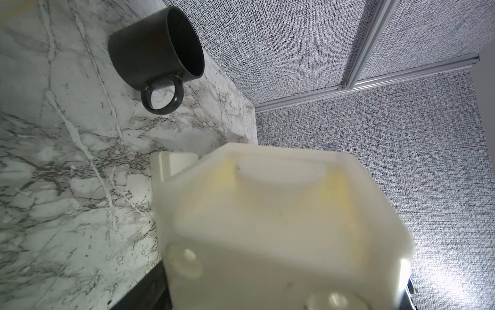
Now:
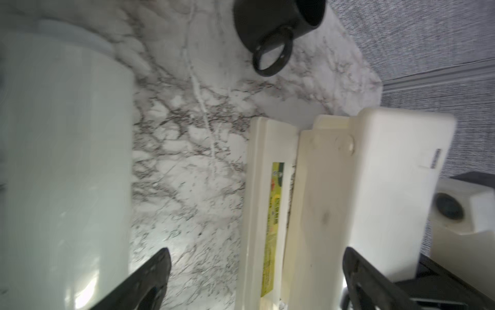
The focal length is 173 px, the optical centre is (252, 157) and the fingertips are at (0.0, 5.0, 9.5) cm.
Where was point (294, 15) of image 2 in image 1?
[179, 66]
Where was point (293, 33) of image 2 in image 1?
[182, 80]
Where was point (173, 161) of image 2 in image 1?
[52, 229]
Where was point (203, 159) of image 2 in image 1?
[98, 213]
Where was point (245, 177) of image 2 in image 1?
[154, 215]
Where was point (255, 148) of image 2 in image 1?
[160, 182]
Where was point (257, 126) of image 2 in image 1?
[159, 160]
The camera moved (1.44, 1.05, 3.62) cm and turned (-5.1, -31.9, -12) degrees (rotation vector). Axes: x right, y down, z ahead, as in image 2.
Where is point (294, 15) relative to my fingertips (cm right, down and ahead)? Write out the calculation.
In image 1: (179, 66)
Lens distortion: small
Without the rotation = (179, 66) rotated by (5.1, 31.9, 12) degrees = (300, 46)
Disparity in y = 46 - 15 = 31 px
Pixels from centre = 46 - 157 = -111 px
Depth = (focal length × move down - pixels from centre × move ahead) / disparity = (173 × 1.05 - (-111) × 3.62) / 31 = (181.65 - (-401.82)) / 31 = 583.47 / 31 = 18.8 cm
Right of the camera ≈ 4.6 cm
Down from the camera ≈ -14.5 cm
From the fingertips = (right, down, depth) - fingertips = (4.6, -14.5, 18.8) - (0.0, 5.0, 9.5) = (4.6, -19.5, 9.3) cm
Would the fingertips close on that exact spot? no
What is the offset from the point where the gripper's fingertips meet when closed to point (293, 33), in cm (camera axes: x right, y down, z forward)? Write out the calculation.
In image 1: (182, 80)
Lens distortion: small, but non-square pixels can throw off triangulation
Estimated depth ≈ 20.7 cm
Right of the camera ≈ 4.9 cm
Down from the camera ≈ -13.9 cm
From the fingertips = (right, down, depth) - fingertips = (4.9, -13.9, 20.7) - (0.0, 5.0, 9.5) = (4.9, -18.9, 11.2) cm
Would the fingertips close on that exact spot? no
